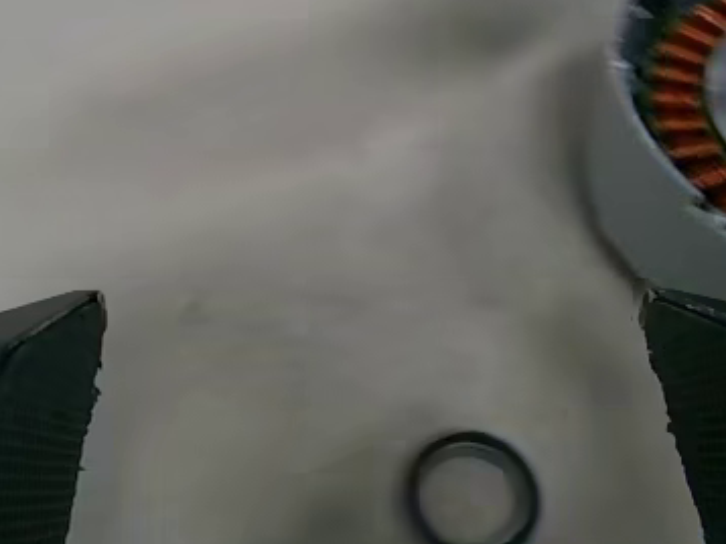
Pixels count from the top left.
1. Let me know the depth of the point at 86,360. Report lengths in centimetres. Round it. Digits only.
9
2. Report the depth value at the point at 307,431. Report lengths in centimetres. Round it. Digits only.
13
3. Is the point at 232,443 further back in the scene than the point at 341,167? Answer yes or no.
no
